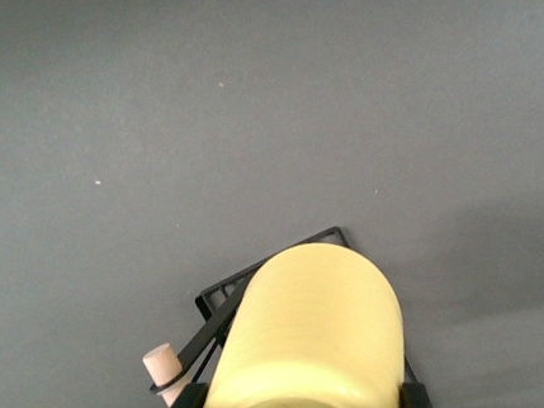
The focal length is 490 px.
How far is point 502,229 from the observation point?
0.34 m

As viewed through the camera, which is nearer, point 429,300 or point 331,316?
point 331,316

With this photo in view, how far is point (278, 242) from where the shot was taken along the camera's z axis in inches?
14.91

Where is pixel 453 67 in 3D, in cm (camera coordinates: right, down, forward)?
(12.3, -9.3, 32.8)

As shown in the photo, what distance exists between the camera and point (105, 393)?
440 millimetres

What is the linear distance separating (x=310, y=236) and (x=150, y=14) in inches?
7.73

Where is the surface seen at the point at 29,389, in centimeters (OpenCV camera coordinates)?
(-21.9, 17.0, 45.8)

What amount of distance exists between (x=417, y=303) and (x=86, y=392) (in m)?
0.30

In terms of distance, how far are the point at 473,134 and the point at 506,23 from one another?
7.4cm

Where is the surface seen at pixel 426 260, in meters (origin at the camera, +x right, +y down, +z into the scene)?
(0.115, 0.042, 0.354)

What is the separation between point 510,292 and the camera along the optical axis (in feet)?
1.13

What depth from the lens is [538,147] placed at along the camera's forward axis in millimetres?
323

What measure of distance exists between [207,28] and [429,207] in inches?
8.00

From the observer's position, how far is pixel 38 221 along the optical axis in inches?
16.66

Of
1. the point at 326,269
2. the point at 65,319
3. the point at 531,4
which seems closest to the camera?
the point at 326,269

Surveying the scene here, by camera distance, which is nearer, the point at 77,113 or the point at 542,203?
the point at 542,203

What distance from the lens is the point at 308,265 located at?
0.593ft

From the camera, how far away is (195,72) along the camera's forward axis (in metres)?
0.37

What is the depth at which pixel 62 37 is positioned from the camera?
38.9 centimetres

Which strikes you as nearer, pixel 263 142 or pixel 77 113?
pixel 263 142

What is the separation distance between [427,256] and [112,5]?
0.29 m

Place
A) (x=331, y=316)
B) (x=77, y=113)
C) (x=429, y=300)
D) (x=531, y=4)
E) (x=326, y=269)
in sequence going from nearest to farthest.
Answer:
1. (x=331, y=316)
2. (x=326, y=269)
3. (x=531, y=4)
4. (x=429, y=300)
5. (x=77, y=113)

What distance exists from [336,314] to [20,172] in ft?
1.16
